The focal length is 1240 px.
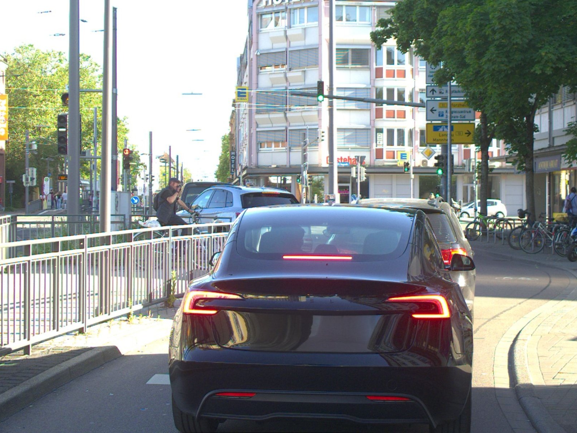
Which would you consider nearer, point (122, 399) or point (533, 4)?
point (122, 399)

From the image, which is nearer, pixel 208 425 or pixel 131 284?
pixel 208 425

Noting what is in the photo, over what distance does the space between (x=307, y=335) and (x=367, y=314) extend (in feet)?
1.20

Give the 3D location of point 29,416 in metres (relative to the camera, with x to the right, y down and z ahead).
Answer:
(-1.75, 1.34, 8.33)

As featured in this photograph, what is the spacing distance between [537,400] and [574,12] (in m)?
20.5

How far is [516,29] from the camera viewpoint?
2752 centimetres

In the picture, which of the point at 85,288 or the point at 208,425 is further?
the point at 85,288

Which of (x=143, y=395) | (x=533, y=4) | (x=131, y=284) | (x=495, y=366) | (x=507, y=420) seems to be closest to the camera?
(x=507, y=420)

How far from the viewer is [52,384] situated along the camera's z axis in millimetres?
9120

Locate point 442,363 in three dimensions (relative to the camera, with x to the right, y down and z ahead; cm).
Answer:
(85, 81, 686)

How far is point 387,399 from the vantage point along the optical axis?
6.77 metres

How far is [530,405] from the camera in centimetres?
908

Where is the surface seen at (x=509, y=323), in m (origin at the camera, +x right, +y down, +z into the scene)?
(2.61, 1.25, 14.62)

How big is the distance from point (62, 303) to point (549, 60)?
62.4 feet

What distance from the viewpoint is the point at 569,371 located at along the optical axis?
34.8 ft

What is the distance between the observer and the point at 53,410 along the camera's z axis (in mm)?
8551

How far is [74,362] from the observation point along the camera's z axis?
33.3 feet

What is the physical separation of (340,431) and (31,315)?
364cm

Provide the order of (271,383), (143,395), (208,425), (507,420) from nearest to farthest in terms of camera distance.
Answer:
(271,383) < (208,425) < (507,420) < (143,395)

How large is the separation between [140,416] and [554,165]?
39.3 meters

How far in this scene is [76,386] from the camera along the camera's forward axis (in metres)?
9.57

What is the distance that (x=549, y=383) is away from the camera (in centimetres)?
1000

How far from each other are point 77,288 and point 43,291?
90 cm
